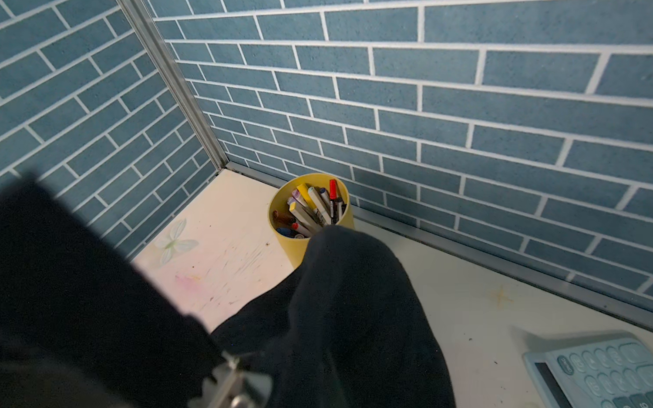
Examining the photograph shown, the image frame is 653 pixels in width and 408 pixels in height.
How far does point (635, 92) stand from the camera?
26.6cm

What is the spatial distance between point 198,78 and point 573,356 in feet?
2.467

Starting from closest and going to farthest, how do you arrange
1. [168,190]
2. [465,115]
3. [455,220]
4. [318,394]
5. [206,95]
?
[318,394] < [465,115] < [455,220] < [206,95] < [168,190]

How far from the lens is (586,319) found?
0.404 metres

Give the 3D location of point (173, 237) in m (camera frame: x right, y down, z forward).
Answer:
(-0.350, 0.071, 0.649)

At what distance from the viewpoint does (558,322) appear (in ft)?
1.338

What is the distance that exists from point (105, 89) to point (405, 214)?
25.17 inches

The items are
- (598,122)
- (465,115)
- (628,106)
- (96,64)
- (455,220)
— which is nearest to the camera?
(628,106)

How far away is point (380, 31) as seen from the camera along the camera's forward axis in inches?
13.38

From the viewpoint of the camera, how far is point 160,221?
732mm

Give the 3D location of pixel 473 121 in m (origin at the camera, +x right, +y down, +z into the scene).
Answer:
(0.173, -0.092, 0.358)

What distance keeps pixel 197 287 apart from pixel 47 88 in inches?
17.10

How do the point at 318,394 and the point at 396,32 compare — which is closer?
the point at 318,394

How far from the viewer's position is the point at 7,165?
47.3cm

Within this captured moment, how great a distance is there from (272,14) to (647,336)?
1.991 feet

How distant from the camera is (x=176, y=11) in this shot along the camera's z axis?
0.512 m

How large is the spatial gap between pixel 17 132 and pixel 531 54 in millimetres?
756

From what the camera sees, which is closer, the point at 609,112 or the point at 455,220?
the point at 609,112

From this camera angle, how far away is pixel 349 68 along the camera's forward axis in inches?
15.58

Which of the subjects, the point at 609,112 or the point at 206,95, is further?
the point at 206,95

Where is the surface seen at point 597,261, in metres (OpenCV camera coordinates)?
(0.344, 0.067, 0.403)

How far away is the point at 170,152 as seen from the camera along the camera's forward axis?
0.703m

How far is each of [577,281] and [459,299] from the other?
0.161m
